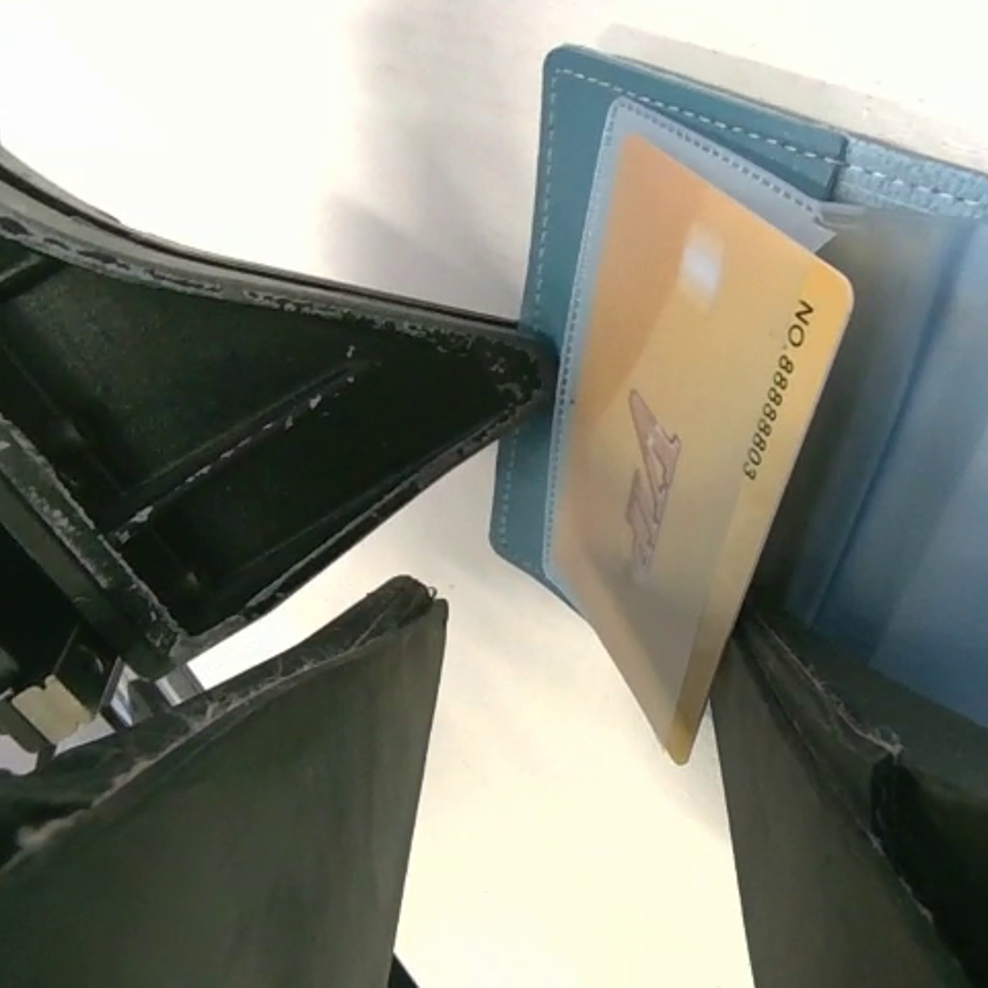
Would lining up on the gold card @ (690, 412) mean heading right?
Yes.

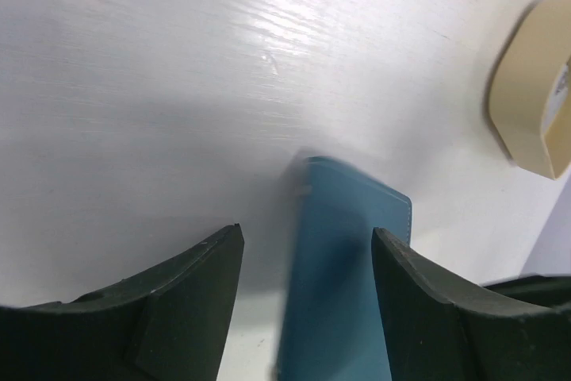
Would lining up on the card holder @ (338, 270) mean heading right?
Yes.

